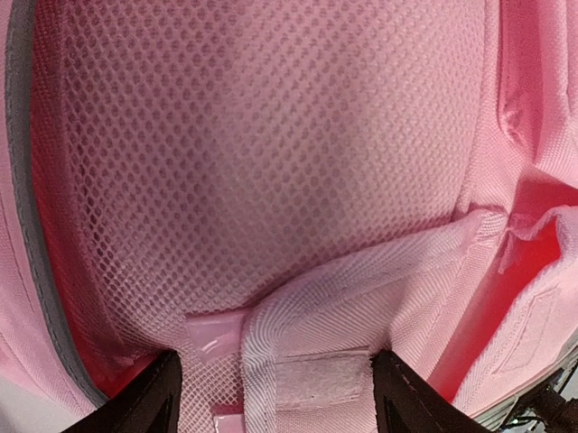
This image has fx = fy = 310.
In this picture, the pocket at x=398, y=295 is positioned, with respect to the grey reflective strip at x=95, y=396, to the right.
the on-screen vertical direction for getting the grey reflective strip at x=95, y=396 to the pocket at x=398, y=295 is up
